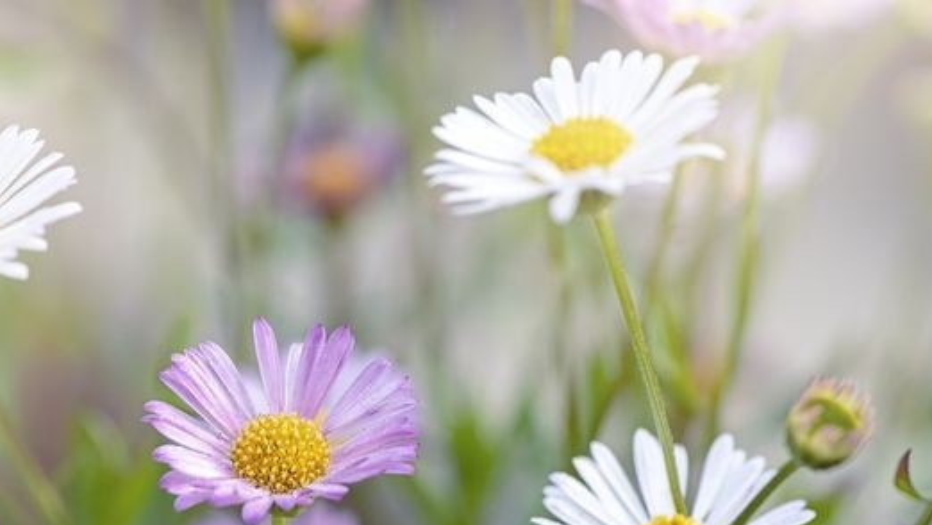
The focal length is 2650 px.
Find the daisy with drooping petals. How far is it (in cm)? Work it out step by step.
Pixel: (575, 136)
Opposite edges: (425, 172), (715, 100)
Size in the image = sqrt((715 - 425)^2 + (172 - 100)^2) = 299 px
True size: about 2.2 cm
Depth = focal length * true size / size in the image = 2650 * 2.2 / 299 = 19.5 cm
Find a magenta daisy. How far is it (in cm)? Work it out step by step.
Pixel: (281, 424)
Opposite edges: (145, 420), (413, 409)
Size in the image = sqrt((413 - 145)^2 + (420 - 409)^2) = 268 px
True size: about 2.0 cm
Depth = focal length * true size / size in the image = 2650 * 2.0 / 268 = 19.8 cm
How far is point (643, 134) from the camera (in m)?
0.192
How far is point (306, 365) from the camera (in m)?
0.201
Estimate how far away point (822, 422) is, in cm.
18.1
